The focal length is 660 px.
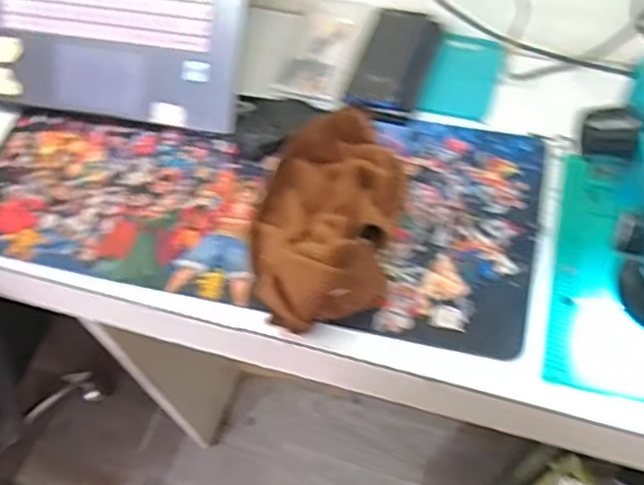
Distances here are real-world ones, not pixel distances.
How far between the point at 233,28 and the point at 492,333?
465mm

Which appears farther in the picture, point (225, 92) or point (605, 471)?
point (605, 471)

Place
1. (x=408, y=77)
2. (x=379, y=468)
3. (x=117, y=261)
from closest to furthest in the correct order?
1. (x=117, y=261)
2. (x=408, y=77)
3. (x=379, y=468)

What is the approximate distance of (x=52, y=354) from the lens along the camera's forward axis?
1514mm

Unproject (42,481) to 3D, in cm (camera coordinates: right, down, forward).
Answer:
(-60.1, 51.4, 138.6)

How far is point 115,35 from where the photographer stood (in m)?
0.840

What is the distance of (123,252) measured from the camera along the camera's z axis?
76.6 centimetres

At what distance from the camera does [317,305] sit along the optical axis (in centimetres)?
64.8

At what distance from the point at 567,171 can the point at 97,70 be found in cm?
58.6

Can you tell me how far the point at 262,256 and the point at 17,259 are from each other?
29.5 centimetres

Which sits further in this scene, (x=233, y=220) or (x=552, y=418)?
(x=233, y=220)

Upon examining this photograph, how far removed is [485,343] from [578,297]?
11.1cm

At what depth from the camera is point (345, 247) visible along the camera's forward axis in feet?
2.105

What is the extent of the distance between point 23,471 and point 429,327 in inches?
43.72

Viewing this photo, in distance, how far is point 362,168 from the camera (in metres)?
0.747

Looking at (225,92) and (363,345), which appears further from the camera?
(225,92)

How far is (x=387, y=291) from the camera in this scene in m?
0.704

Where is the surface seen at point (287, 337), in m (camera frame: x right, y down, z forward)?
(-0.037, 0.102, 0.695)

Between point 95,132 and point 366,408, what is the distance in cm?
82.9

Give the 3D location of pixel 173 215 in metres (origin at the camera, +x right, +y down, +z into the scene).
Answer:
(-0.174, -0.031, 0.776)

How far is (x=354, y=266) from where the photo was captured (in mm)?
649

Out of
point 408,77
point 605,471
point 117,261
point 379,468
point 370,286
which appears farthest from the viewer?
point 379,468

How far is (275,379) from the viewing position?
1454 millimetres
